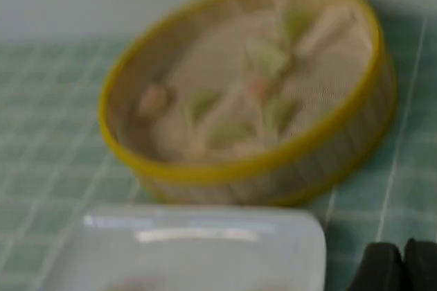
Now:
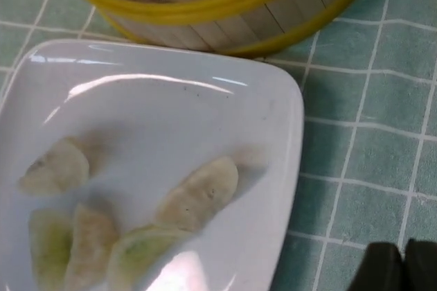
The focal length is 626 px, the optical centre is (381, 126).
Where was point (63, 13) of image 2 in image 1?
[111, 191]
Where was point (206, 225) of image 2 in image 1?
out of view
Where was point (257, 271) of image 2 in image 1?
out of view
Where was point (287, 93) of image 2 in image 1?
[311, 235]
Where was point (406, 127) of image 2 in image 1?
hidden
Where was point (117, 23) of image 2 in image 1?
[163, 186]
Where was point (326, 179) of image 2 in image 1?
out of view
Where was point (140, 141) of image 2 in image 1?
[173, 290]
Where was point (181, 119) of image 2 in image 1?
[213, 267]
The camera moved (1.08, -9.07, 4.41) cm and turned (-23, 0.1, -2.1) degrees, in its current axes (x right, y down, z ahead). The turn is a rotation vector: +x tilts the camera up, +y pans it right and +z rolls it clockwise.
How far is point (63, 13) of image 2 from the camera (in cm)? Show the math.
Same point in image 1: (111, 191)
Lens distortion: small
Corrected for the turn = (111, 191) rotated by (23, -0.1, 2.1) degrees = (100, -77)
Parallax in y = -77 - 13 = -90 px
Pixels from centre = -77 - 126 = -203 px
Depth = (focal length × move down - pixels from centre × move ahead) / parallax = (626 × (-9.07) - (-203) × 4.41) / (-90) = (-5677.82 - (-895.23)) / (-90) = -4782.59 / (-90) = 53.1 cm
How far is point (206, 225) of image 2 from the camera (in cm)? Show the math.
Same point in image 1: out of view, so can't triangulate
Estimated depth ≈ 42.0 cm
